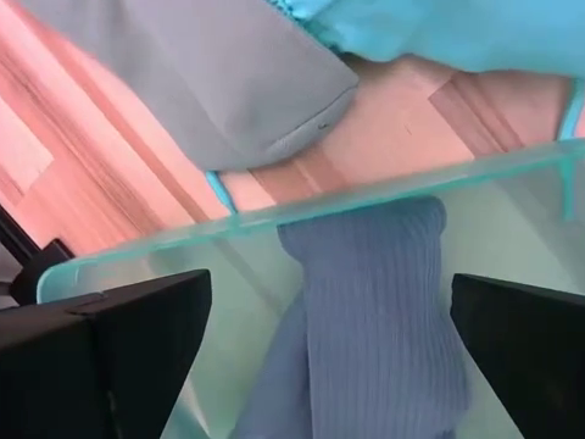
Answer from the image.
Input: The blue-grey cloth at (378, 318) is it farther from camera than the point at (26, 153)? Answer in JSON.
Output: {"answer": false}
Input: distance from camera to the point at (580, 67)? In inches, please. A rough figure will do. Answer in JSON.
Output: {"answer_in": 6}
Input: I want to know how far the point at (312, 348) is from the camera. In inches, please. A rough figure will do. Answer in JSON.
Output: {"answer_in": 7}
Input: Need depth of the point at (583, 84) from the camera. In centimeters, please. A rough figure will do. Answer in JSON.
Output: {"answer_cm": 17}
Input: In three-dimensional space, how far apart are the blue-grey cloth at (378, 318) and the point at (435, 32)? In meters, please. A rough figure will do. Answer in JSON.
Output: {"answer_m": 0.12}
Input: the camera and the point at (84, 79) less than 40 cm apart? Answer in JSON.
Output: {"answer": true}
